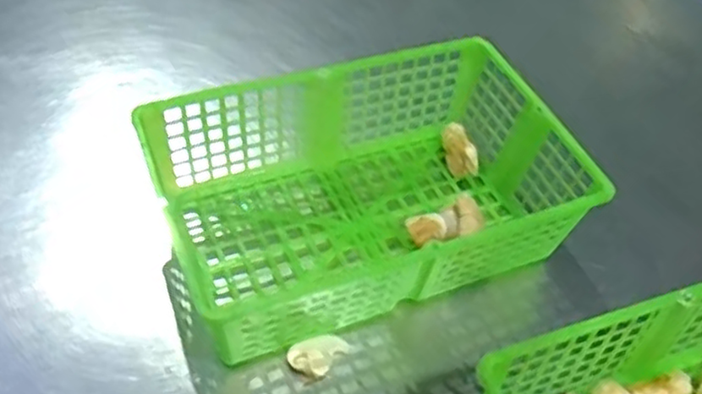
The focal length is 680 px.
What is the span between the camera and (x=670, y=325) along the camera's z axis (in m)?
0.512

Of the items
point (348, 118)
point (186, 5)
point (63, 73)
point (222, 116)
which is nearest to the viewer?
point (222, 116)

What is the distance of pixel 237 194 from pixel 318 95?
0.119m

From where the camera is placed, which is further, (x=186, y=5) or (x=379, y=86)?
(x=186, y=5)

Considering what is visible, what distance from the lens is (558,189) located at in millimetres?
605

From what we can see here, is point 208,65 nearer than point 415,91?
No

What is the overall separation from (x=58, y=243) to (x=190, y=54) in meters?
0.292

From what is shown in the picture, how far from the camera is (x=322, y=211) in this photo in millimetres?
628

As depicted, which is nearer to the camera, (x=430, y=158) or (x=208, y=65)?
(x=430, y=158)

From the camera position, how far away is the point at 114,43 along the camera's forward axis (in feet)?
2.565

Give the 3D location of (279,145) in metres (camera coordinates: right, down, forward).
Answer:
(-0.068, -0.049, 0.646)

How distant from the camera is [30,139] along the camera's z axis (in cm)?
66.3

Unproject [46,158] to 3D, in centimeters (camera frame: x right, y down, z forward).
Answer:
(-29.3, -3.7, 65.2)

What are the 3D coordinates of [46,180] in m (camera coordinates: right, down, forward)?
(-0.286, -0.015, 0.637)

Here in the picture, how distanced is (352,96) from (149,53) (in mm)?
274

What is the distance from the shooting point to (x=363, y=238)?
616mm

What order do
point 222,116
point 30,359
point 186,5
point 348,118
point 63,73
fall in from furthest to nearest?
1. point 186,5
2. point 63,73
3. point 348,118
4. point 222,116
5. point 30,359

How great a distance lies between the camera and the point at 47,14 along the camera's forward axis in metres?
0.802

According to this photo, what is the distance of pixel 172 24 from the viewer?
2.687ft

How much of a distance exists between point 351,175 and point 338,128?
4.7cm

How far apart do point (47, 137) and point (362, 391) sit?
395 mm

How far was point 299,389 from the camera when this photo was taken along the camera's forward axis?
0.520 metres

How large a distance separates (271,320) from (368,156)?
24.1cm
